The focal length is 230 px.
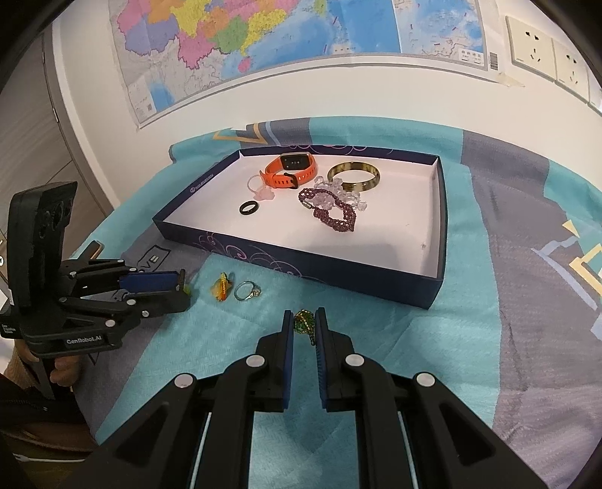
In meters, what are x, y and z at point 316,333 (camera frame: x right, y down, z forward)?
(0.007, 0.034, 0.104)

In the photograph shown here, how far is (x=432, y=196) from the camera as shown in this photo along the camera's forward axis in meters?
0.21

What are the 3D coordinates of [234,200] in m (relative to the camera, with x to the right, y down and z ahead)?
(-0.085, -0.076, 0.277)

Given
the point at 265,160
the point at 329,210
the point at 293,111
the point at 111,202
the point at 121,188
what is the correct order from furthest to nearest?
the point at 111,202, the point at 121,188, the point at 293,111, the point at 265,160, the point at 329,210

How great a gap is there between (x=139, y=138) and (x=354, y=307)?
883 millimetres

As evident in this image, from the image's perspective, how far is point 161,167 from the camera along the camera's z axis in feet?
2.13

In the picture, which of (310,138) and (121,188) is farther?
(121,188)

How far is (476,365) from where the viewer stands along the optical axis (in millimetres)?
100

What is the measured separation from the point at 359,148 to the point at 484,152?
20.7cm

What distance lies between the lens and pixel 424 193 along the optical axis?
218mm

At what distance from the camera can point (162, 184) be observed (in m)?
0.41

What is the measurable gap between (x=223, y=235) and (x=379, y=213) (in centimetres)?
14.2

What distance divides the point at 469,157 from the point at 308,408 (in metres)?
0.38

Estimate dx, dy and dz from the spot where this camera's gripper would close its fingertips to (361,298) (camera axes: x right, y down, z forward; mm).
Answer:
(40, -10, 24)

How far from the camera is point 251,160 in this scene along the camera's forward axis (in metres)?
0.34

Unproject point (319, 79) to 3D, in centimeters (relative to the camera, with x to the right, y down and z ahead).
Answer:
(2.9, -29.9, 29.6)

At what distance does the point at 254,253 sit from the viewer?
178 mm

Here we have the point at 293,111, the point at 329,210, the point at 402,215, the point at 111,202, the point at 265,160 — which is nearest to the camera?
the point at 402,215

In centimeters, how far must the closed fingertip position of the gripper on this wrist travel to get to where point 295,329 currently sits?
0.7

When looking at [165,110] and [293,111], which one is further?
[165,110]

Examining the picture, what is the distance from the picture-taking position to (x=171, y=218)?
10.14 inches

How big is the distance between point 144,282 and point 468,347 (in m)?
0.25

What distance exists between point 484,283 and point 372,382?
5.37 inches

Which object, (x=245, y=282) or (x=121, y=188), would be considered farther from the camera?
(x=121, y=188)

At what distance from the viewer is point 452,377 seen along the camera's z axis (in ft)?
0.33

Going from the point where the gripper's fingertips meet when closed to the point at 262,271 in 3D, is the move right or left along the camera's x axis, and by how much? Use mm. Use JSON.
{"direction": "left", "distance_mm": 34}

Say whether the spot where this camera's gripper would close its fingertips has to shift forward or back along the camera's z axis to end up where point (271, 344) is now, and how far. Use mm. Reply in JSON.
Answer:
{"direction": "back", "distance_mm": 34}
